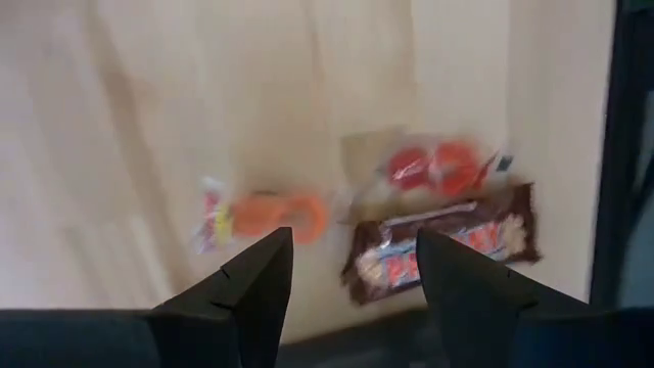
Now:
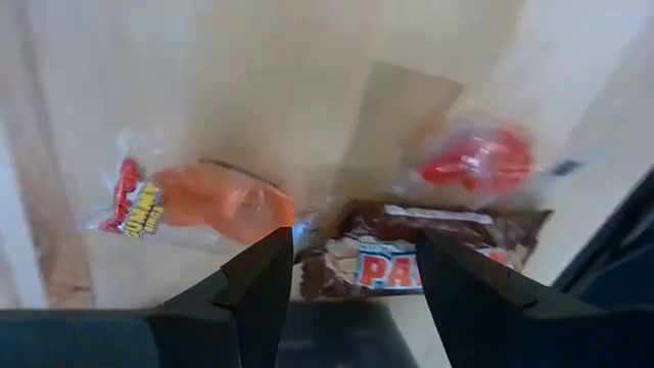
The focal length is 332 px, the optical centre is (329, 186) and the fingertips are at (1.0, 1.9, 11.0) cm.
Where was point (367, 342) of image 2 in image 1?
[430, 339]
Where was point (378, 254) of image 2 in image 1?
[394, 255]
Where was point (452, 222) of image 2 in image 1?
[442, 217]
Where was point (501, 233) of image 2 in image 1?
[490, 212]
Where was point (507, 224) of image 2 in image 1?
[495, 203]
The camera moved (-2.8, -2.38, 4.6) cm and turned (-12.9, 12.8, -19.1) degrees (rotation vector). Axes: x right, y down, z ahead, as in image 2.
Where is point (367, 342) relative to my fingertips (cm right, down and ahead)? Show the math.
Match in image 1: (430, 339)
Lens distortion: small
Corrected for the turn = (430, 339) rotated by (12.9, -12.8, 19.1) degrees = (312, 264)
Disparity in y = 264 − 342 = -78 px
Pixels from centre = 264 − 186 = 78 px
Depth = (focal length × move down − pixels from centre × move ahead) / disparity = (332 × (-2.38) − 78 × 4.6) / (-78) = (-790.16 − 358.8) / (-78) = -1148.96 / (-78) = 14.7 cm
Right of the camera = (x − centre x) × depth / focal length = (367 − 329) × 14.7 / 332 = 1.7 cm
Down from the camera = (y − centre y) × depth / focal length = (342 − 186) × 14.7 / 332 = 6.9 cm
From the fingertips = (right, down, depth) − fingertips = (1.7, 6.9, 14.7) − (1.0, 1.9, 11.0) = (0.7, 5.0, 3.7) cm
Is that point where the fingertips would close? no
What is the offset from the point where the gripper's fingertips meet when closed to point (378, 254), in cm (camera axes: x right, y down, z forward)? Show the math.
Match in image 1: (394, 255)
Lens distortion: small
Corrected for the turn = (394, 255) rotated by (12.9, -12.8, 19.1) degrees = (306, 185)
Disparity in x = 306 − 378 = -72 px
Pixels from centre = 306 − 329 = -23 px
Depth = (focal length × move right − pixels from centre × move ahead) / disparity = (332 × (-2.8) − (-23) × 4.6) / (-72) = (-929.6 − (-105.8)) / (-72) = -823.8 / (-72) = 11.4 cm
Right of the camera = (x − centre x) × depth / focal length = (378 − 329) × 11.4 / 332 = 1.7 cm
Down from the camera = (y − centre y) × depth / focal length = (254 − 186) × 11.4 / 332 = 2.3 cm
From the fingertips = (right, down, depth) − fingertips = (1.7, 2.3, 11.4) − (1.0, 1.9, 11.0) = (0.7, 0.4, 0.4) cm
Is that point where the fingertips would close? yes
